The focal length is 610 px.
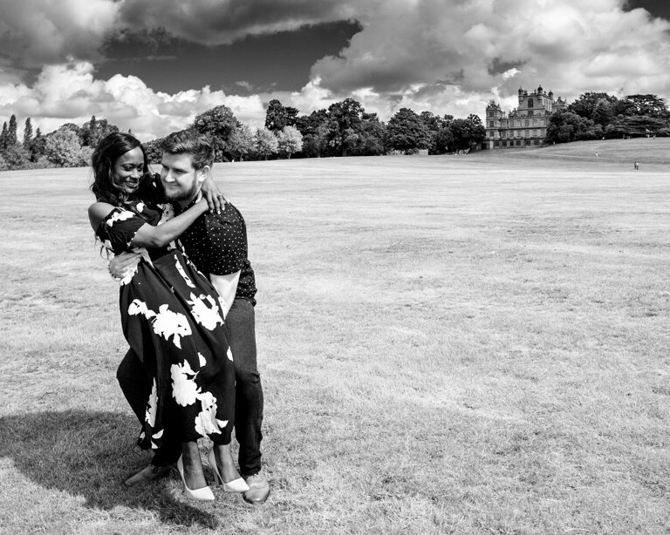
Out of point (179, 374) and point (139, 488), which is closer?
point (179, 374)

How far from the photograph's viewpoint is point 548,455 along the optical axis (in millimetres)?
5194

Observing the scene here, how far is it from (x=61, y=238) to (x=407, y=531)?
698 inches

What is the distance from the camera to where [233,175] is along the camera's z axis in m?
62.3

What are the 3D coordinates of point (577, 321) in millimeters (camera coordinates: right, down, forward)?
(3681, 831, 9100)

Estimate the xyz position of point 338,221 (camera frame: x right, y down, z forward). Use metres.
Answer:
(0.12, -1.63, 21.79)

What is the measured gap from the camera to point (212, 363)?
4.35 m

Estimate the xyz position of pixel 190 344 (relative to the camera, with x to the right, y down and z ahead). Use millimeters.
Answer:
(-984, 528, 4278)

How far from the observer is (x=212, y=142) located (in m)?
4.57

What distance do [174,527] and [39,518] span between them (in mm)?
1035

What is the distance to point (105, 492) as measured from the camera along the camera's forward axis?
5.05m

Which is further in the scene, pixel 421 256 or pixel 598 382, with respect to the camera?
pixel 421 256

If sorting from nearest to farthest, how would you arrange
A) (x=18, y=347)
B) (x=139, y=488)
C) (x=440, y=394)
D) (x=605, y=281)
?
(x=139, y=488) → (x=440, y=394) → (x=18, y=347) → (x=605, y=281)

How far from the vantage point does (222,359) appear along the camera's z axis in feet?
14.4

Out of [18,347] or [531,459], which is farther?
[18,347]

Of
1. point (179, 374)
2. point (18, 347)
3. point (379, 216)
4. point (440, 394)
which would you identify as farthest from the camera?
point (379, 216)

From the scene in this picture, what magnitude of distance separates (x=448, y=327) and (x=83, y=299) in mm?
6916

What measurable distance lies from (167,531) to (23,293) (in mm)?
9359

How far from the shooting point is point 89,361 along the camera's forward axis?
833cm

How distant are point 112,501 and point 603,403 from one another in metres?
4.66

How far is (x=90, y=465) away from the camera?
5.52 metres

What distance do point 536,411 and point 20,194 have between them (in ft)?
132

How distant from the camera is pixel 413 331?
905 centimetres
